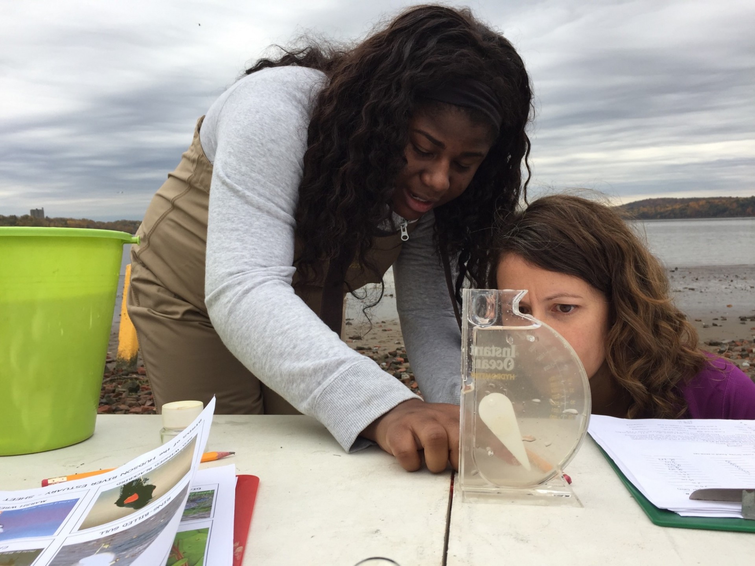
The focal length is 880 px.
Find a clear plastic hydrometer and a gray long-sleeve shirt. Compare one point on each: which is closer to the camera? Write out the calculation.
Clear plastic hydrometer: pixel (518, 404), depth ≈ 81.4 cm
Gray long-sleeve shirt: pixel (266, 269), depth ≈ 100.0 cm
Depths: 81.4 < 100.0
Answer: clear plastic hydrometer
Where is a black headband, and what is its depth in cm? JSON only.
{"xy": [469, 97], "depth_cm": 110.9}
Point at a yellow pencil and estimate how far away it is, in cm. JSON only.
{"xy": [87, 475], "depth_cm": 84.9}
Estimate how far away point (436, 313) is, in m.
1.399
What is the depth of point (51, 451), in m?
0.978
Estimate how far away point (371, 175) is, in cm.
117.1
